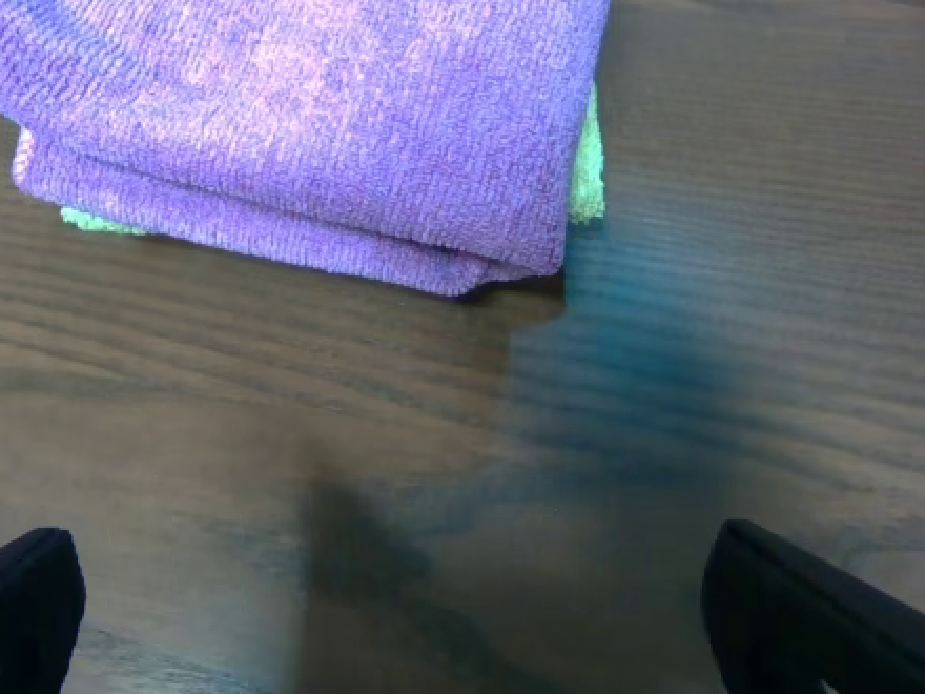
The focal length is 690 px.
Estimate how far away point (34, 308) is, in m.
0.22
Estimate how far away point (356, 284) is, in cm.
21.1
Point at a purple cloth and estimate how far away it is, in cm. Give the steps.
Location: (293, 97)
Opposite edges: (5, 115), (583, 115)
Apparent size = 583 - 5 = 578 px
Physical size ≈ 13.5 cm
Distance from the camera = focal length * physical size / apparent size = 690 * 13.5 / 578 = 16.1 cm
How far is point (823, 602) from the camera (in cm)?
6.6
